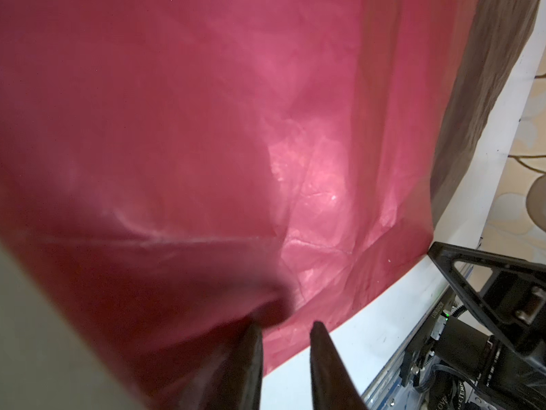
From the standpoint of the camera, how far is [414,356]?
0.946 ft

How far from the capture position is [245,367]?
69 mm

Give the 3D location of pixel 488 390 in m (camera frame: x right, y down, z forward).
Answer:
(0.273, 0.219, 0.273)

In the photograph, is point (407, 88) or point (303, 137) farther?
point (407, 88)

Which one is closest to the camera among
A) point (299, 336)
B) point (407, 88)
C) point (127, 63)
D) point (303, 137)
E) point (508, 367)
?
point (127, 63)

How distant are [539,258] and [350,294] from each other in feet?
2.006

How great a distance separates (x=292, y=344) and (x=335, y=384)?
5.8 cm

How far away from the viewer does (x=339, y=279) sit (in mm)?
119

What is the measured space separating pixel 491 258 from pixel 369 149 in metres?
0.196

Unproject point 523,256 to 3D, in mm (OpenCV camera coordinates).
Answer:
(552, 105, 468)

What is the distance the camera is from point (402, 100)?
9.2 cm

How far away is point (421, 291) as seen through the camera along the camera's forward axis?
265 millimetres

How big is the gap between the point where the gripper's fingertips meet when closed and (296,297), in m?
0.016

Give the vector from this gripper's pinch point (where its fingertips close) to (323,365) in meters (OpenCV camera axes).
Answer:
(0.010, -0.005, -0.026)

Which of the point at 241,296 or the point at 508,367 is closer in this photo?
the point at 241,296

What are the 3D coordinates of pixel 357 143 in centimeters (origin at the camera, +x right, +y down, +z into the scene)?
(3.2, -2.2, 8.3)

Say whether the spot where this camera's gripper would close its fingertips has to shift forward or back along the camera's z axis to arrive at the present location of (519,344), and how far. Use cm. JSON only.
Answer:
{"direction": "forward", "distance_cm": 7.5}

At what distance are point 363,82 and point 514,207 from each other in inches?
24.93

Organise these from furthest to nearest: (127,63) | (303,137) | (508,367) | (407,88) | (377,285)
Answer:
(508,367)
(377,285)
(407,88)
(303,137)
(127,63)

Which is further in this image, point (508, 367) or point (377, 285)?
point (508, 367)

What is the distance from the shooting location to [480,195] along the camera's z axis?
13.48 inches

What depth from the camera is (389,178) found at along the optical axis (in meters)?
0.107

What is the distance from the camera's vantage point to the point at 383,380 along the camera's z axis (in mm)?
255

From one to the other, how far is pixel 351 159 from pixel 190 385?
97mm

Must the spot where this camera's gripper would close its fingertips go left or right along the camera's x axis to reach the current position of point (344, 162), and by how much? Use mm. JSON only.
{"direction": "right", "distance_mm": 21}

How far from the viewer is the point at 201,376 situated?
85mm

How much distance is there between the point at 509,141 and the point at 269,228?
1.749 ft
